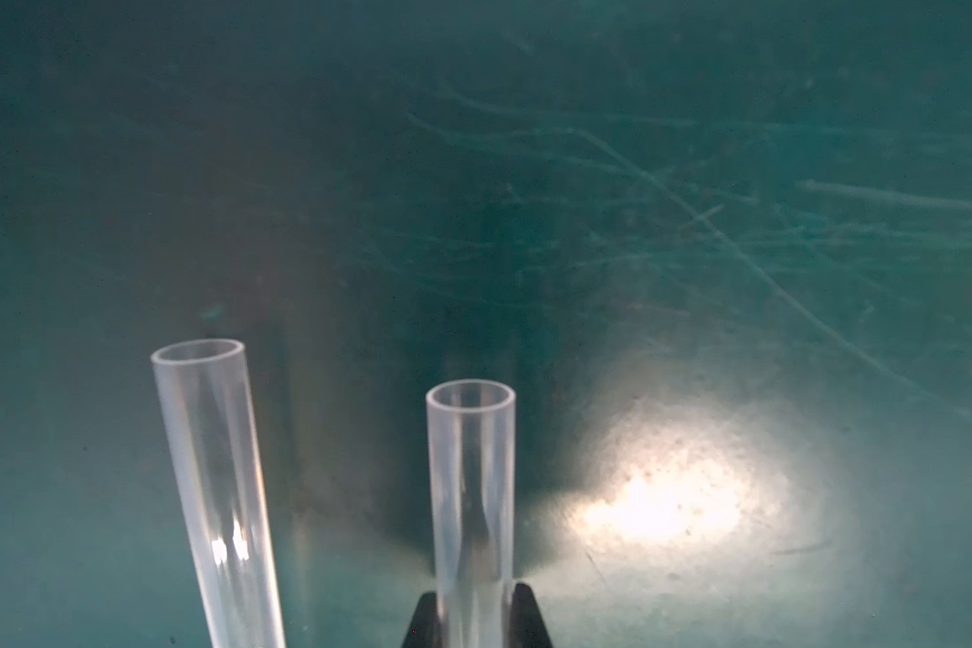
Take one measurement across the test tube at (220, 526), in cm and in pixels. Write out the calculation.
True span: about 1.9 cm
Endpoints: (187, 531), (267, 520)
Span in pixels = sqrt((267 - 187)^2 + (531 - 520)^2) = 81 px
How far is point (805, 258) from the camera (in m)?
0.078
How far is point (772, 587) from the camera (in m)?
0.099
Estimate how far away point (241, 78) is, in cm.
7.7
